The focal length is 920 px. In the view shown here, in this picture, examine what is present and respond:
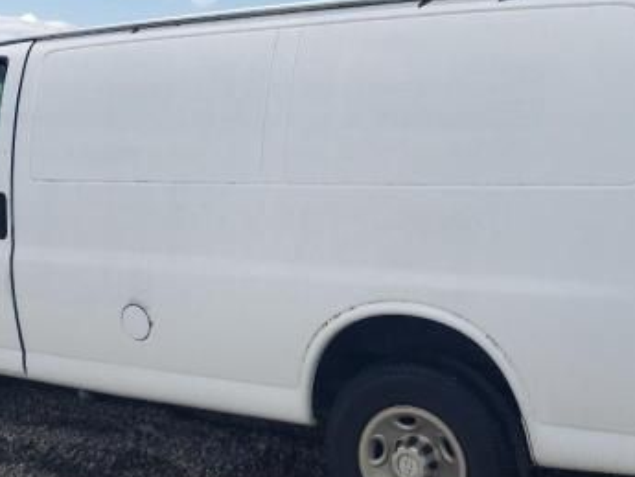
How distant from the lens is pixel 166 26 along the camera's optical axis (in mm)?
4296

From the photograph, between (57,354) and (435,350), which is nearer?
(435,350)

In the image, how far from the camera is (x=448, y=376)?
11.5 feet

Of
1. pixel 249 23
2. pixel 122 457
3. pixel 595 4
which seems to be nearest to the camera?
pixel 595 4

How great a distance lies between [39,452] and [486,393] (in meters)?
2.74

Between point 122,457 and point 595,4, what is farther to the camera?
point 122,457

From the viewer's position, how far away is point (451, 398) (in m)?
3.46

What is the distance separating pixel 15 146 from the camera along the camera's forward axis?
4642mm

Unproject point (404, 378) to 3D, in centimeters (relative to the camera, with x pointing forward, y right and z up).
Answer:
(357, 34, -55)

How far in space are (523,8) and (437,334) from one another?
1.24 metres

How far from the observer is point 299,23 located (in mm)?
3871

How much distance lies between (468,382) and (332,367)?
0.65 m

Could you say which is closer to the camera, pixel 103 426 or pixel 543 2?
pixel 543 2

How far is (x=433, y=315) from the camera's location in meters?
3.45

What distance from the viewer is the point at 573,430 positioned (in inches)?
129

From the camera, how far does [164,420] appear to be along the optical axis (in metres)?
5.33

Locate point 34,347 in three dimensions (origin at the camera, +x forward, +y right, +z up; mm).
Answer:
(4667, -1439, -553)

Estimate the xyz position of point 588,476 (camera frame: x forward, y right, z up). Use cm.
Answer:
(445, 133, -117)

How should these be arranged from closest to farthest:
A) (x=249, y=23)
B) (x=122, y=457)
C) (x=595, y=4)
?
(x=595, y=4) < (x=249, y=23) < (x=122, y=457)

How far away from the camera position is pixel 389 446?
12.1 ft

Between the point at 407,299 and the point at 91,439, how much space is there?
97.3 inches

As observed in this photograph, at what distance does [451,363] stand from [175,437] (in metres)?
2.12

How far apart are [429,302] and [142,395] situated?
160 cm
